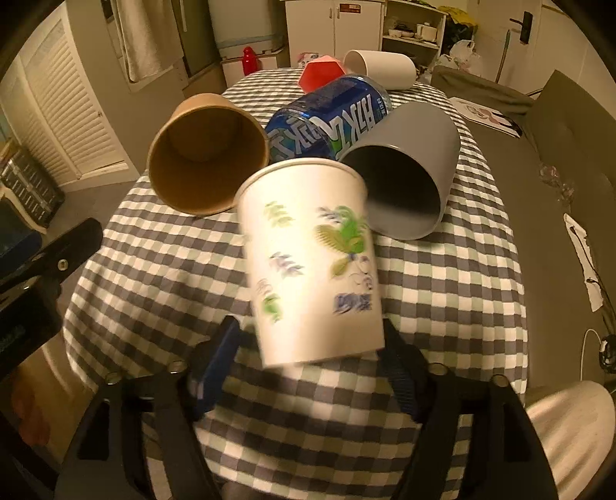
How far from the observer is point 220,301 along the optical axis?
5.59 inches

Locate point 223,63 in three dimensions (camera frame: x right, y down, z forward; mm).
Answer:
(-692, -1596, 1360)

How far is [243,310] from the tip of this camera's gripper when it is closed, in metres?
0.042

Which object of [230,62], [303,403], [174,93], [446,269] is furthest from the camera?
[230,62]

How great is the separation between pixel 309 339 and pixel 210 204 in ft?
0.483

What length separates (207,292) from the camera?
0.477 feet

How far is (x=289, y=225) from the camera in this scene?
8.7 cm

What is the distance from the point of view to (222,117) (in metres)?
0.186

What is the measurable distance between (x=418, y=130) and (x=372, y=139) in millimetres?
34

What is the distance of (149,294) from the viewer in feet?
0.476

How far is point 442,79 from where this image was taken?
0.696m

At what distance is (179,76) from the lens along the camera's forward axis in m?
1.040

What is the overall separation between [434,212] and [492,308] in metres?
0.079

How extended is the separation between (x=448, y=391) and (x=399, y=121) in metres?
0.148

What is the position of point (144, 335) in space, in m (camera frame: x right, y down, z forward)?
(-0.113, 0.053, 0.129)

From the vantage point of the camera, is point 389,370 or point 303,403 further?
point 303,403

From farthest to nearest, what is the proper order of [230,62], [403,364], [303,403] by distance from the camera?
[230,62]
[303,403]
[403,364]

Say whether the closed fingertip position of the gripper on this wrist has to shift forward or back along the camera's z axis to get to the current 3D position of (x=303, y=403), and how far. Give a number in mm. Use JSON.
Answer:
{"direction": "back", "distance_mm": 19}

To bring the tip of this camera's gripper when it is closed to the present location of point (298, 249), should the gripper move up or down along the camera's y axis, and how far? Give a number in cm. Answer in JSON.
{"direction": "up", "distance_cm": 4.0}

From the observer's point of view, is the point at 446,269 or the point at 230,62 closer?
the point at 446,269

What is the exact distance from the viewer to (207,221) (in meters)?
0.176

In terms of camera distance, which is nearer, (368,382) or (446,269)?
(368,382)

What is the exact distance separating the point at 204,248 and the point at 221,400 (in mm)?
106

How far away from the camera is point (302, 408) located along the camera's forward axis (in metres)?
0.108

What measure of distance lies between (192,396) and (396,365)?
7.4 centimetres

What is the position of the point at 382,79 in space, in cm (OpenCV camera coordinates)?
(10.9, -26.4, 26.3)

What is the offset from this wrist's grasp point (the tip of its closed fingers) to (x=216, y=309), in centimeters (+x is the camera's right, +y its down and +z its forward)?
(-5.9, -0.5, 1.0)
